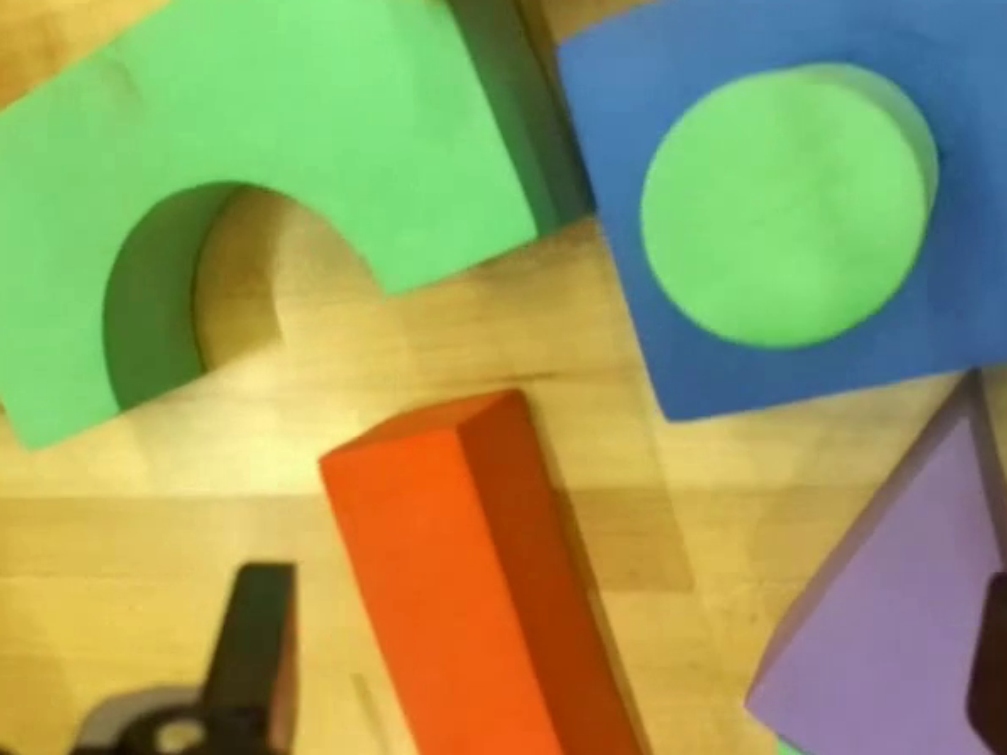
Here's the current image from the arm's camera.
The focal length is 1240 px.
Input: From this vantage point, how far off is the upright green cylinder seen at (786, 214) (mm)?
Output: 170 mm
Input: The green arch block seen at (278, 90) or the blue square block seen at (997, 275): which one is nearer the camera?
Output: the blue square block
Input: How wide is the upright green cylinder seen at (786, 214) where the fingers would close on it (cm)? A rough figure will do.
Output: 4 cm
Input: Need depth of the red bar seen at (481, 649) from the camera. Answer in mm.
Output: 271 mm
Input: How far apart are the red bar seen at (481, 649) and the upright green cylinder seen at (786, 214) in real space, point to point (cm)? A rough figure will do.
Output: 13 cm
